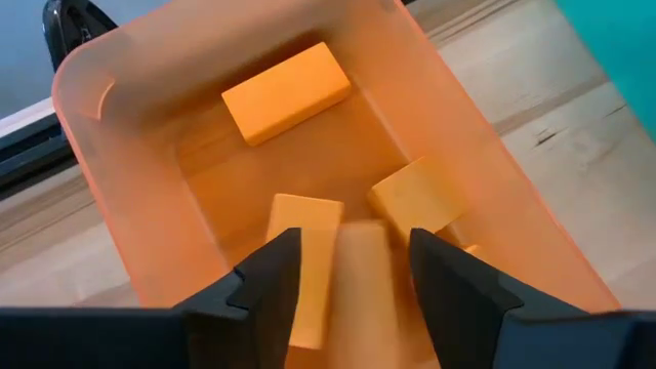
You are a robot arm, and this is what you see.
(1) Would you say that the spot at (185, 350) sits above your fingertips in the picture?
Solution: No.
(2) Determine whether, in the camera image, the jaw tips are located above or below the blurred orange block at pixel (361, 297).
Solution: The jaw tips appear above the blurred orange block at pixel (361, 297) in the camera image.
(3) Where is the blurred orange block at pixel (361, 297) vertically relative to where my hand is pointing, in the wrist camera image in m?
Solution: Looks like 0.028 m down.
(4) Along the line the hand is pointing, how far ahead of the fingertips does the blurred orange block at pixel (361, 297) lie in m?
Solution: About 0.009 m along the axis.
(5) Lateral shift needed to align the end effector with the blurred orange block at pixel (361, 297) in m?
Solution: Just about 0.002 m right.
